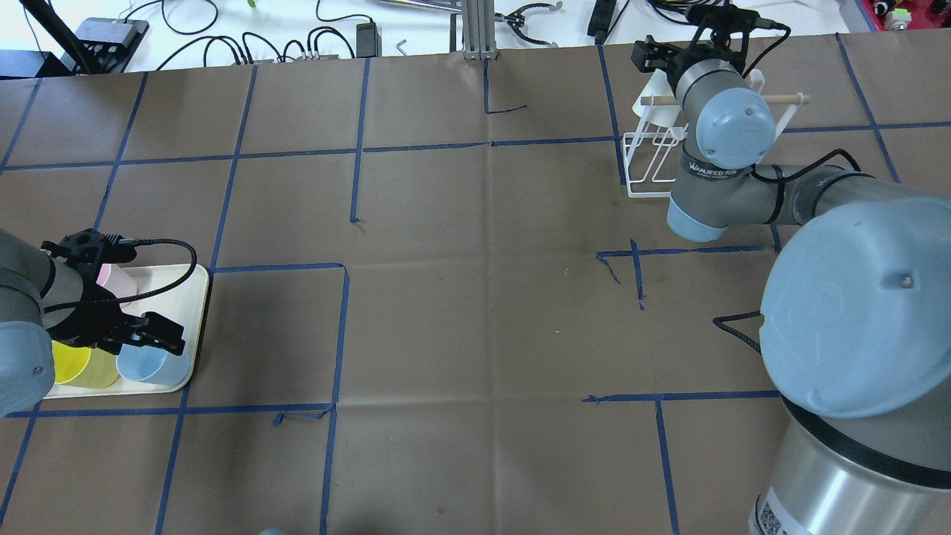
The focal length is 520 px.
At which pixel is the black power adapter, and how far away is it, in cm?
(368, 41), 120.0 cm
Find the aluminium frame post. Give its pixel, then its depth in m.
(478, 15), 0.972 m
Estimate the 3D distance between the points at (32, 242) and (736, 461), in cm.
124.5
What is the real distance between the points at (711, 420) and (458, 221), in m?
0.510
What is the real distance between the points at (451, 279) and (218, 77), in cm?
69.4
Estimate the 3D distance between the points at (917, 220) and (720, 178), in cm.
36.4
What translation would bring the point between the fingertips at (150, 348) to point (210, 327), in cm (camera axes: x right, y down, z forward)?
0.9, -1.2, 14.5
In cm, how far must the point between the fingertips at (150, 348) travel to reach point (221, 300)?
16.9
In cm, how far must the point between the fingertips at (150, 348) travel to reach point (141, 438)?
17.8
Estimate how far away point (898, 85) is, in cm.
99.2
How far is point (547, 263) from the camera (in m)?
0.873
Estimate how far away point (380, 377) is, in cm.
80.9
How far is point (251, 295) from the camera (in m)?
0.879
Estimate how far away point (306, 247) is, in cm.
91.0
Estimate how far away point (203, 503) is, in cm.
74.8
